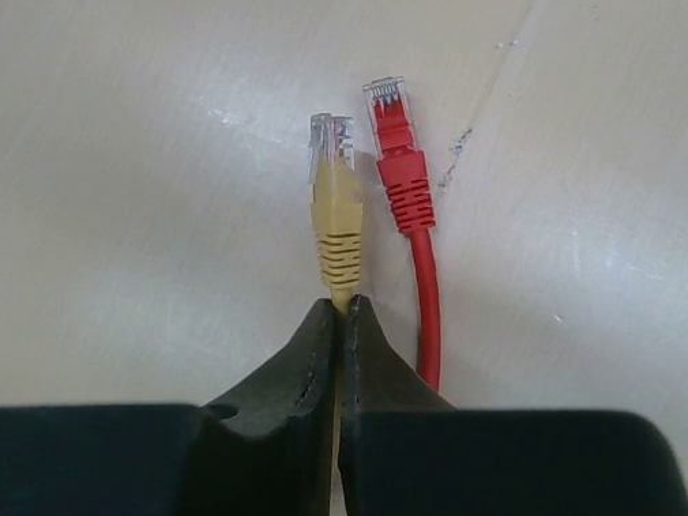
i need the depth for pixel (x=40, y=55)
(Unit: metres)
About 0.167 m.
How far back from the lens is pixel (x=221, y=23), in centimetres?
About 16.0 cm.
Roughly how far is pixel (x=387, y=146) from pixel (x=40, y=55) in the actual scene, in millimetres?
About 113 mm.
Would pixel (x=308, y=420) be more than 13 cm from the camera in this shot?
No.
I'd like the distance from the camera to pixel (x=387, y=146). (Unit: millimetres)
About 146 mm.
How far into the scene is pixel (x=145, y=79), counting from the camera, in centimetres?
About 16.3 cm.
